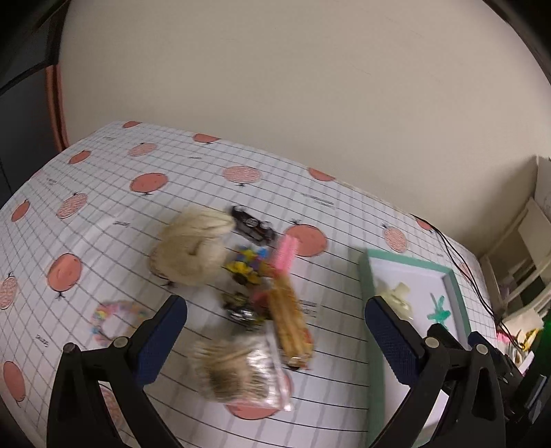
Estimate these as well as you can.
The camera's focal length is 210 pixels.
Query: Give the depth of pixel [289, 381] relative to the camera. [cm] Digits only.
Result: 18.1
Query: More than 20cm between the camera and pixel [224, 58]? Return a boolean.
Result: true
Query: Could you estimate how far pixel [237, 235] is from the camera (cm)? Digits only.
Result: 29.3
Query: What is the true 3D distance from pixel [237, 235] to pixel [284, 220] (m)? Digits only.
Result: 0.083
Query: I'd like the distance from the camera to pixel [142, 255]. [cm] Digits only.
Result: 23.6
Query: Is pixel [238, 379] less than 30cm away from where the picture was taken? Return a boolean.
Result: true
